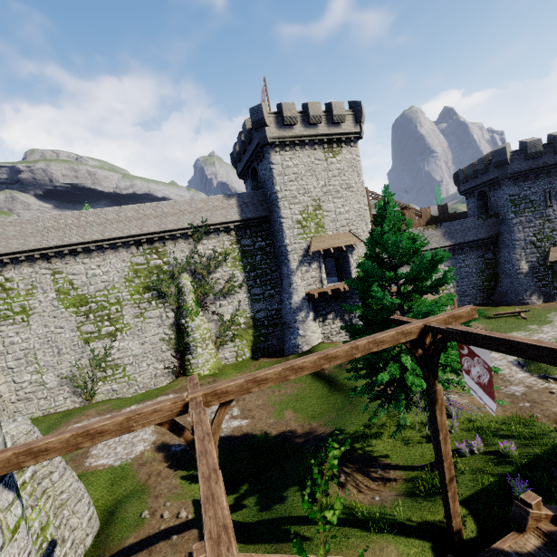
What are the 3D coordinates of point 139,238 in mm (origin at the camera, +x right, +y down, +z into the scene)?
(-12181, -3505, 25343)

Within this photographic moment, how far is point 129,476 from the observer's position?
14472 mm

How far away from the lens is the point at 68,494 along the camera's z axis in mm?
10994

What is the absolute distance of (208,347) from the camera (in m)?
27.0

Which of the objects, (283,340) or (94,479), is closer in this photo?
(94,479)

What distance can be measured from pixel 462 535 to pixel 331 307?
69.9 feet

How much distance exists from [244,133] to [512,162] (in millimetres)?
27868

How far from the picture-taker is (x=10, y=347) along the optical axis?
2276 cm

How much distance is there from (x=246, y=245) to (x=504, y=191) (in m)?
28.5

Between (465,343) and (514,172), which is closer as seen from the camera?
(465,343)

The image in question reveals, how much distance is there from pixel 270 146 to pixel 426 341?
23622 mm

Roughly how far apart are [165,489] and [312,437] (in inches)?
291

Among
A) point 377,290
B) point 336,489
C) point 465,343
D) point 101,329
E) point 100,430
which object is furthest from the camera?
point 101,329

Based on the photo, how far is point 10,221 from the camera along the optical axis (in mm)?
22283

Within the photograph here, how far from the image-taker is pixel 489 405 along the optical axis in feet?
23.4

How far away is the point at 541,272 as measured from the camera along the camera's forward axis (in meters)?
31.7

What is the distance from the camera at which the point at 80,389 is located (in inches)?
959

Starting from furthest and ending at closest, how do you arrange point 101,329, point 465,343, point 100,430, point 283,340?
1. point 283,340
2. point 101,329
3. point 465,343
4. point 100,430

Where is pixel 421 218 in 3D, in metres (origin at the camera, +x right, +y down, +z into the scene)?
(16.40, -6.86, 33.49)

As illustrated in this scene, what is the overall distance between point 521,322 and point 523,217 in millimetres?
12026

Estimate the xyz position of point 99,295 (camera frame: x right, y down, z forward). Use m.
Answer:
(-15.43, 1.47, 24.74)

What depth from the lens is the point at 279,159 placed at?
26743mm

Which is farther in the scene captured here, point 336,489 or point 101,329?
point 101,329
